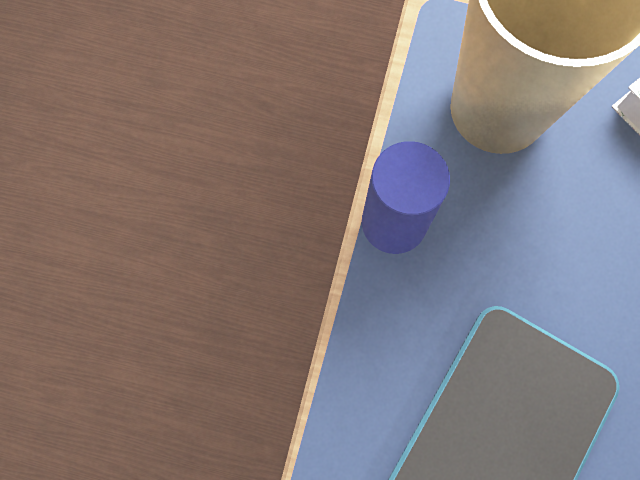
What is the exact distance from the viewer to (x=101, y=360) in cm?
107.4

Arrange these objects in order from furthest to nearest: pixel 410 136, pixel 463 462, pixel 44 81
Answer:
pixel 44 81
pixel 410 136
pixel 463 462

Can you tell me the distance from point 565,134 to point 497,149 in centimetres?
4.1

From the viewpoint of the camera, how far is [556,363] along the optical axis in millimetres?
360

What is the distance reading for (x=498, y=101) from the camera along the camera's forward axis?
33.5cm

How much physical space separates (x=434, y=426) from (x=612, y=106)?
7.74 inches

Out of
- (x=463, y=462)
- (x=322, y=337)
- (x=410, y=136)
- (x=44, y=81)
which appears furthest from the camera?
(x=44, y=81)

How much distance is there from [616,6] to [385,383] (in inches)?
7.83

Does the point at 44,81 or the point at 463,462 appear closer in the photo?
the point at 463,462

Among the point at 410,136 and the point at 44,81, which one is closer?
the point at 410,136

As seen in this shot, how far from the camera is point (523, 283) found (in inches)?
14.92

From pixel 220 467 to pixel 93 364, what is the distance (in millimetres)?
232

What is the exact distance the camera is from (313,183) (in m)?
1.150

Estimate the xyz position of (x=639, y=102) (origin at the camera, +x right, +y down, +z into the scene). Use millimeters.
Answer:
(164, -70, 387)

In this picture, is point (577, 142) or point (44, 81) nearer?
point (577, 142)

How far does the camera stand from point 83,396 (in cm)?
106.1

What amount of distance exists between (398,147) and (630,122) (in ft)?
0.503

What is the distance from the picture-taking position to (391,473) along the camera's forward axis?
1.150 ft

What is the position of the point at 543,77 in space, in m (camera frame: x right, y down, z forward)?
(0.088, -0.064, 0.298)

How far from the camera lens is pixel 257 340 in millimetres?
1084

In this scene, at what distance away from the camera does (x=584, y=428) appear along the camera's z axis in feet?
1.156

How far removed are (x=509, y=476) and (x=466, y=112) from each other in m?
0.174

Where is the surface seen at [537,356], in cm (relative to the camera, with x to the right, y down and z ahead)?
(10.4, 5.6, 36.1)
